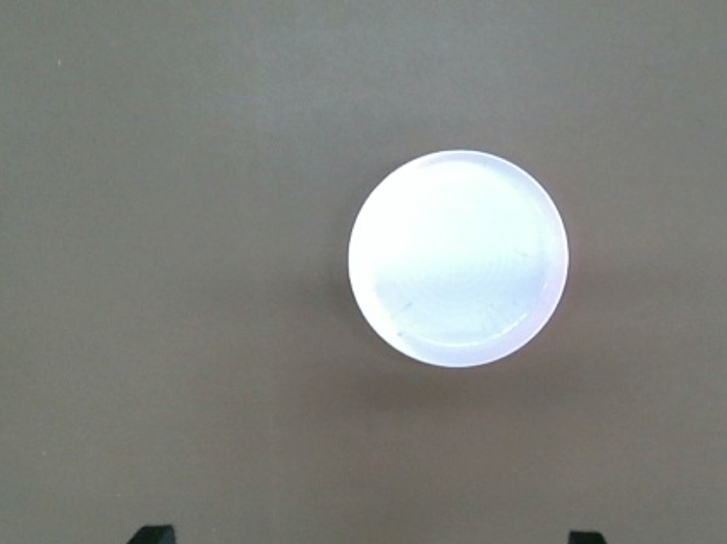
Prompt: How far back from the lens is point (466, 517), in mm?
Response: roughly 609 millimeters

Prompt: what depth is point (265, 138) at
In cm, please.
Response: roughly 57.0 centimeters

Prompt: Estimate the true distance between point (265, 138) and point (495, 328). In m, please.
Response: roughly 0.254 meters

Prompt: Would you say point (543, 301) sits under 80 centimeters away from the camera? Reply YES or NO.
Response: YES

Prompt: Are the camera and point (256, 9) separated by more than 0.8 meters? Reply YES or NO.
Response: NO

